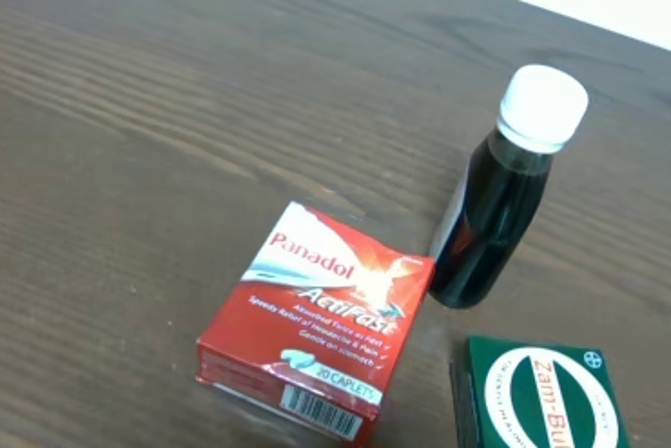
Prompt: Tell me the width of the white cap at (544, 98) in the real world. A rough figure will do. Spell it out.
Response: three centimetres

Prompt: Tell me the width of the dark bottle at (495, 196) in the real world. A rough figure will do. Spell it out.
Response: three centimetres

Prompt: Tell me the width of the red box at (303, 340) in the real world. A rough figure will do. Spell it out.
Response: seven centimetres

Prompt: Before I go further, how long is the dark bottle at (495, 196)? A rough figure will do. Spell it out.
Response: eleven centimetres

